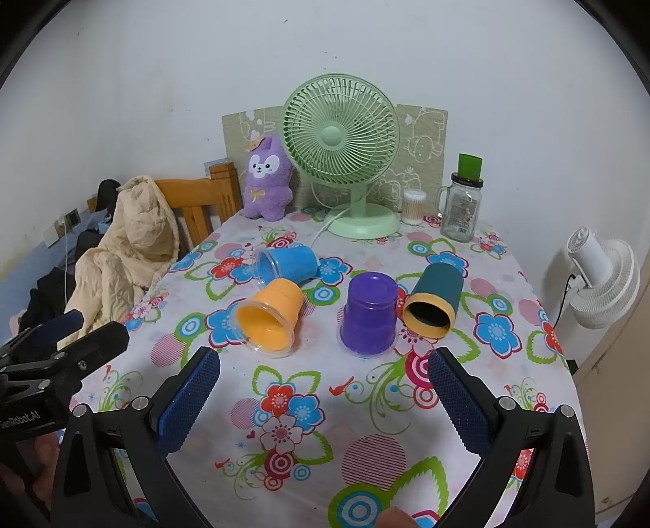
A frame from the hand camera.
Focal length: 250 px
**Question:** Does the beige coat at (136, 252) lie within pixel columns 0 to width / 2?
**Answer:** Yes

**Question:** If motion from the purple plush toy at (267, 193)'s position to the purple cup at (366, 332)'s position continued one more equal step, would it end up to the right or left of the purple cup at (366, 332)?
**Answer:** Right

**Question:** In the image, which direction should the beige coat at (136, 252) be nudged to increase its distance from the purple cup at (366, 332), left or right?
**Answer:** Left

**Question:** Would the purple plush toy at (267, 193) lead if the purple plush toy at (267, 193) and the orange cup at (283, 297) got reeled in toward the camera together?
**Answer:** No

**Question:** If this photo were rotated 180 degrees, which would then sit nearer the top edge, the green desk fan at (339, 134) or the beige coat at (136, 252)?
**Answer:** The beige coat

